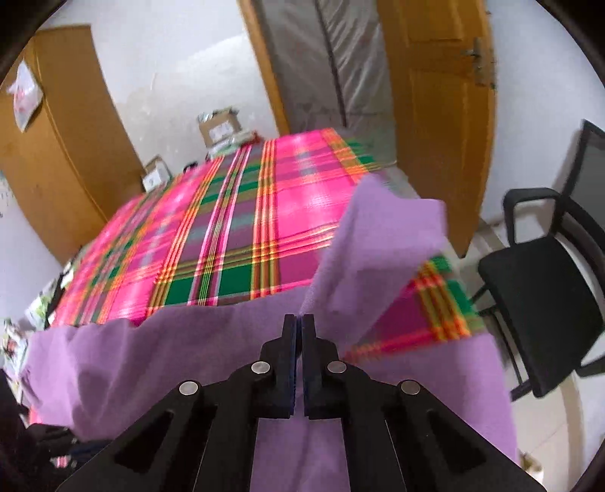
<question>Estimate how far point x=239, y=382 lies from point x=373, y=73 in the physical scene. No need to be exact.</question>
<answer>1811 millimeters</answer>
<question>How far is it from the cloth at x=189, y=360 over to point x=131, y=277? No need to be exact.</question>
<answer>225 millimeters</answer>
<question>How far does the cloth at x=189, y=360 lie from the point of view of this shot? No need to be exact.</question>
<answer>170 millimeters</answer>
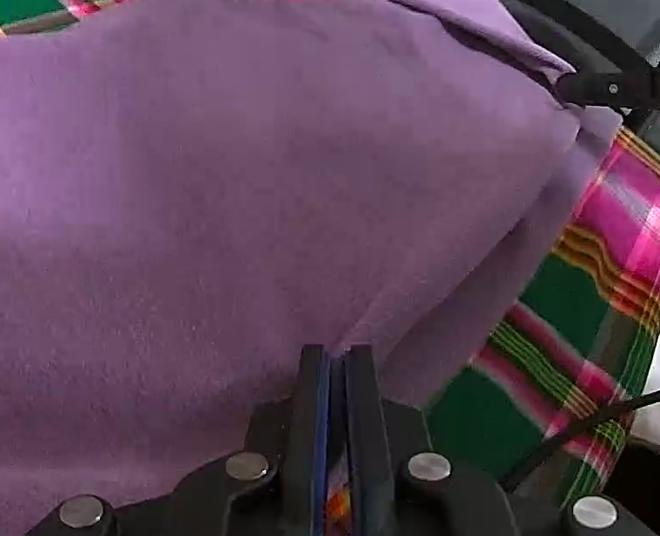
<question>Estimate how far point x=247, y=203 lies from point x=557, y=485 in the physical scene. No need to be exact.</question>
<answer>125 millimeters</answer>
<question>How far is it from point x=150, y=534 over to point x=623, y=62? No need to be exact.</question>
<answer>1128 millimeters</answer>
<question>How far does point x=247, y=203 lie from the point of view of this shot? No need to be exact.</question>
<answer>153 millimeters</answer>
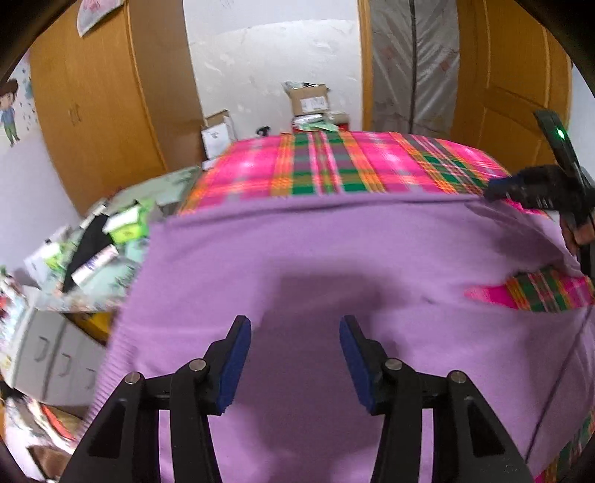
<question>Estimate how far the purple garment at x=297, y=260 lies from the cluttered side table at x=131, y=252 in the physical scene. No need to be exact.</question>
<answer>472 millimeters</answer>
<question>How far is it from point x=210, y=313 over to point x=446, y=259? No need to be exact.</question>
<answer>240 millimeters</answer>
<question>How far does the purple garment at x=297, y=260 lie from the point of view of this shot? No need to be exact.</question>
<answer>220 millimeters</answer>
